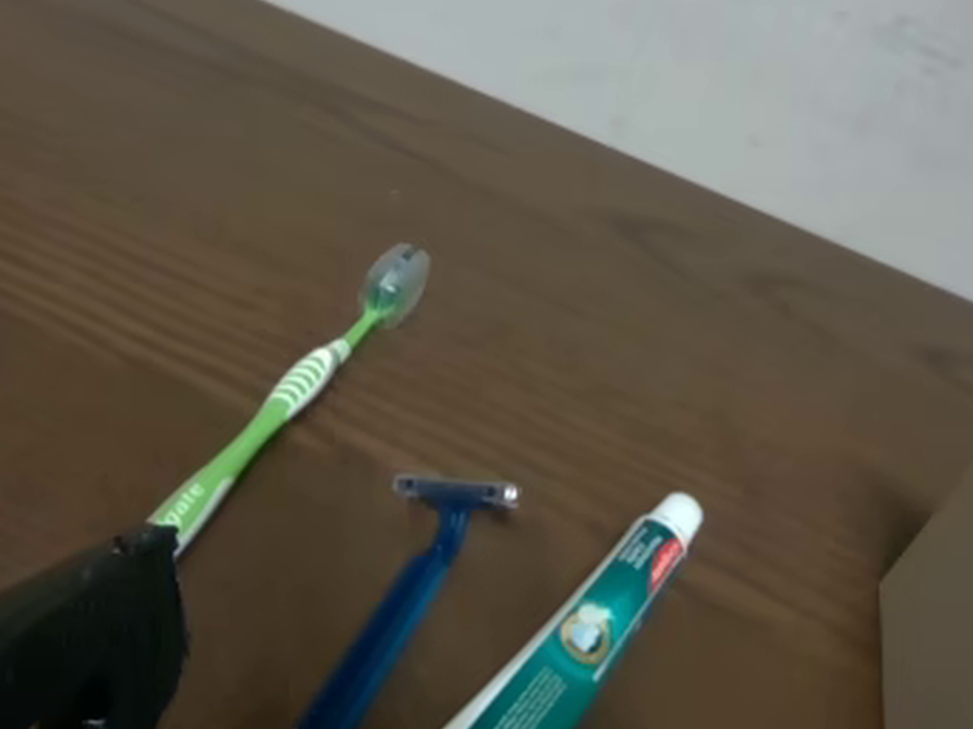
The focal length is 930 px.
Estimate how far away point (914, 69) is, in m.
0.566
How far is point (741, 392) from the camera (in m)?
0.444
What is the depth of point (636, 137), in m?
0.620
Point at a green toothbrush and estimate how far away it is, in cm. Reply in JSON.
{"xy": [401, 268], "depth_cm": 39.4}
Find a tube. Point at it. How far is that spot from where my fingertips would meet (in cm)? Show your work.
Where the fingertips would meet: at (604, 578), depth ≈ 9.5 cm
Tube: at (540, 690), depth ≈ 25.8 cm
Forward = object depth - fingertip depth = 25.8 - 9.5 = 16.3 cm
Right of the fingertips ≈ -2.0 cm
Down from the fingertips ≈ 8.9 cm
Straight-line distance = sqrt(forward^2 + right^2 + down^2) = sqrt(16.3^2 + (-2.0)^2 + 8.9^2) = 18.7 cm
